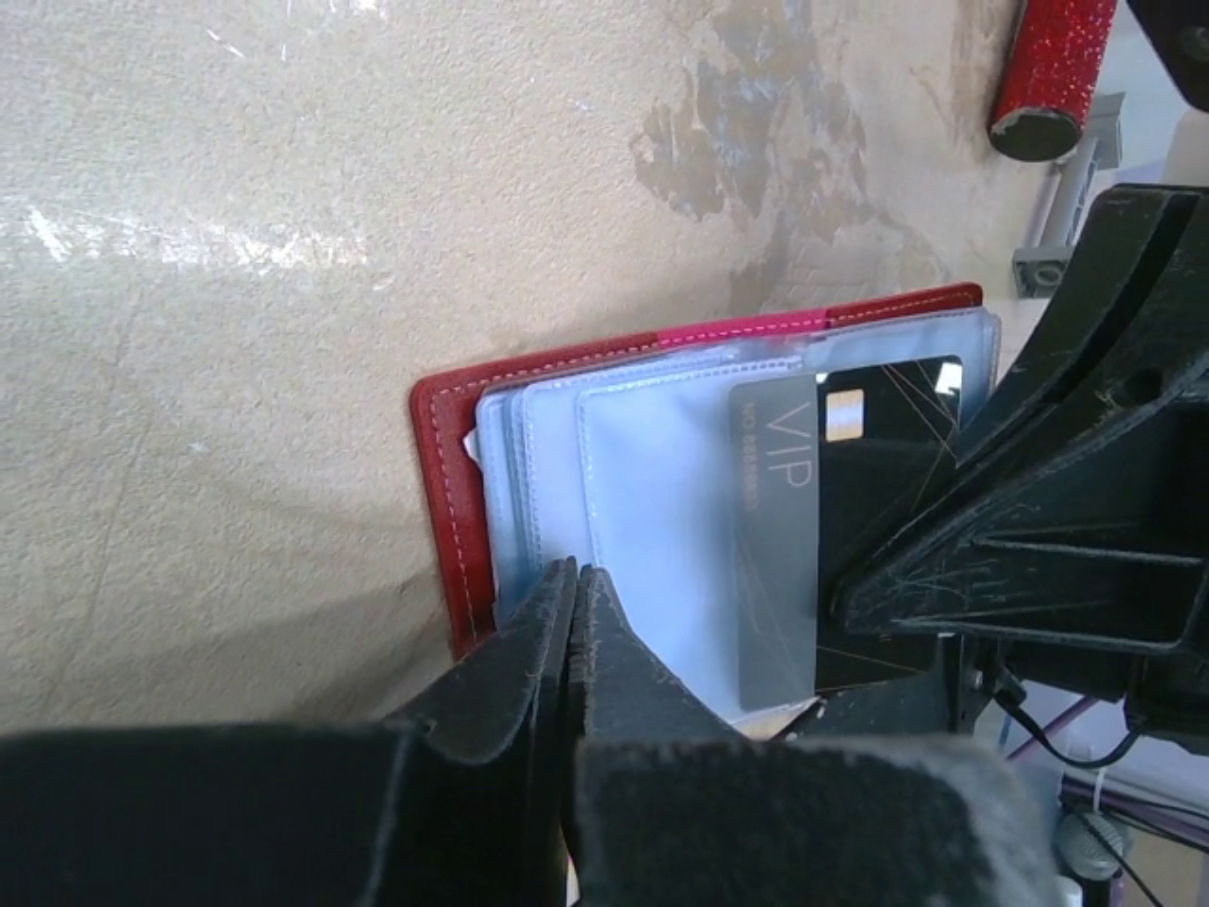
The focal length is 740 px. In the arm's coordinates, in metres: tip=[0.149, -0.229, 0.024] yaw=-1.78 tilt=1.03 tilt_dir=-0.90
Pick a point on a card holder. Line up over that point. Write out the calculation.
Card holder: at (450, 511)
Spot straight below the gripper: (525, 567)
Error right in the image ≈ -0.020 m
Error up in the image ≈ 0.015 m
Image right, in the arm's axes = (cos(yaw), sin(yaw)) = (cos(-1.78), sin(-1.78)) = (-0.208, -0.978)
Image up, in the arm's axes = (-sin(yaw), cos(yaw)) = (0.978, -0.208)
Move = error right × image right + error up × image up = -0.020 × (-0.208, -0.978) + 0.015 × (0.978, -0.208) = (0.019, 0.016) m
New position = tip + move = (0.149, -0.229) + (0.019, 0.016) = (0.168, -0.213) m
Distance to move = √(0.019² + 0.016²) = 0.025 m
Lined up before the move (within 0.02 m)? 0.025 ≥ 0.02, so no
